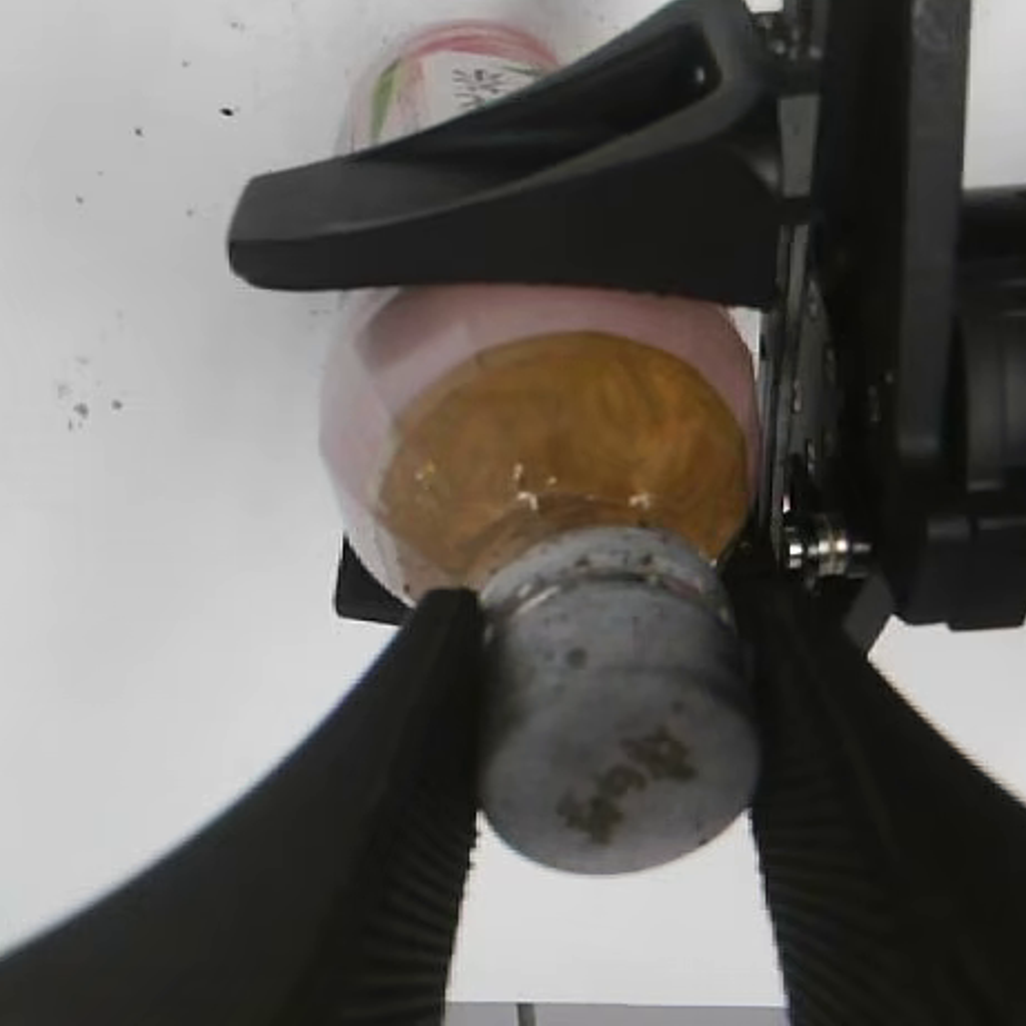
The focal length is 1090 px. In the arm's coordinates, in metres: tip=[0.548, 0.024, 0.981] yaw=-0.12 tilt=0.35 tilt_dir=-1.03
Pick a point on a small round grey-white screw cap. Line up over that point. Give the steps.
Small round grey-white screw cap: pixel (610, 726)
Spot straight below the gripper: (622, 681)
Gap right in the picture ≈ -0.004 m
Gap up in the picture ≈ 0.012 m (measured parallel to the ground, though from here the point appears below the landing spot)
Picture right, in the arm's axes = (cos(yaw), sin(yaw)) = (cos(-0.12), sin(-0.12)) = (0.993, -0.120)
Picture up, in the arm's axes = (-sin(yaw), cos(yaw)) = (0.120, 0.993)
Move = gap right × picture right + gap up × picture up = -0.004 × (0.993, -0.120) + 0.012 × (0.120, 0.993) = (-0.003, 0.012) m
New position = tip + move = (0.548, 0.024) + (-0.003, 0.012) = (0.545, 0.036) m
Length of the move = √((-0.003)² + 0.012²) = 0.012 m
Lined up before moving (within 0.02 m)? 0.012 < 0.02, so yes
